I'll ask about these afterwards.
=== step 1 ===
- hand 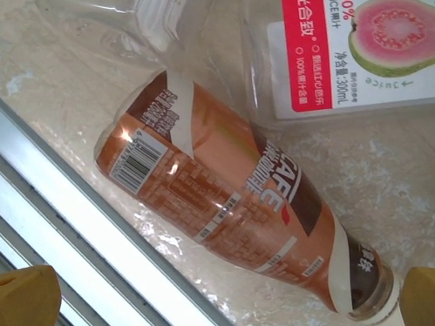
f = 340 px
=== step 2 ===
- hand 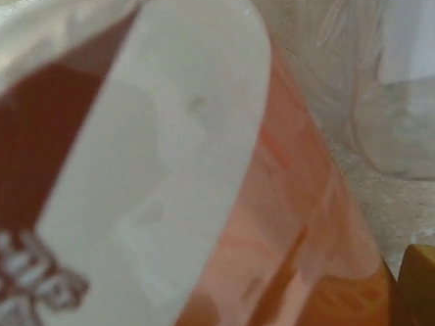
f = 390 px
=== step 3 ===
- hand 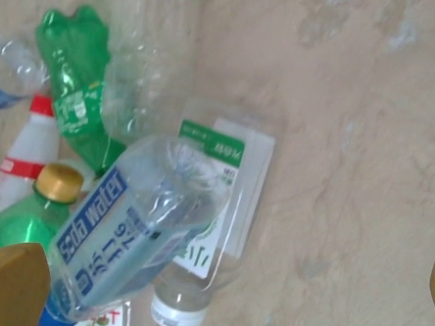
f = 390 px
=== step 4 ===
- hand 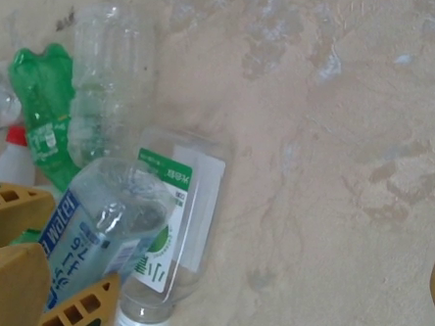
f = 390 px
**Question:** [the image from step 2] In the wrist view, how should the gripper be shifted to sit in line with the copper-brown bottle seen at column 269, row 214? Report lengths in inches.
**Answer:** 0.2 inches right / 1.2 inches up

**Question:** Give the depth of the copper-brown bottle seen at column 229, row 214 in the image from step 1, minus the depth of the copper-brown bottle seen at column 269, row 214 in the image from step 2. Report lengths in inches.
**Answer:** 2.9 inches

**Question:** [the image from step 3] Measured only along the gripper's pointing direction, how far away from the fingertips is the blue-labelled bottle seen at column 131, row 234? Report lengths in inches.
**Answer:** 3.4 inches

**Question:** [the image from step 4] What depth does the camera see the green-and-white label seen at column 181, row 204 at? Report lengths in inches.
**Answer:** 10.5 inches

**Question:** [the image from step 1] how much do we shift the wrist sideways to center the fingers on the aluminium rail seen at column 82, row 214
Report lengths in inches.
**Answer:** 3.4 inches left

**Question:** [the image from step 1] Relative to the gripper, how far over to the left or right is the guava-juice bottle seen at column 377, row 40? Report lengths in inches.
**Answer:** 2.4 inches right

